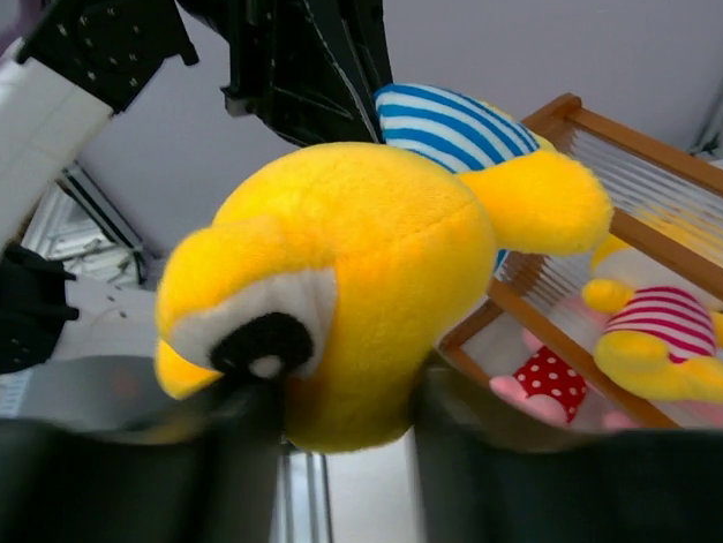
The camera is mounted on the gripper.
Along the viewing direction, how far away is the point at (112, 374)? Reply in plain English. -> Roughly 693 millimeters.
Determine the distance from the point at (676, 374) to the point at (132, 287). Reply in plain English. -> Close to 781 millimeters.
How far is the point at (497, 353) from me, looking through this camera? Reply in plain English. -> Roughly 600 millimeters from the viewpoint.
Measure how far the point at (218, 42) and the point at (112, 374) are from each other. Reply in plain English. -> Best guess: 510 millimeters.
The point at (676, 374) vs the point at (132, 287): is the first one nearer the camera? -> Yes
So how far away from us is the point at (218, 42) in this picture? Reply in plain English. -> Around 563 millimeters.
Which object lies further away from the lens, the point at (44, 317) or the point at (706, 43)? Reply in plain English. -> The point at (706, 43).
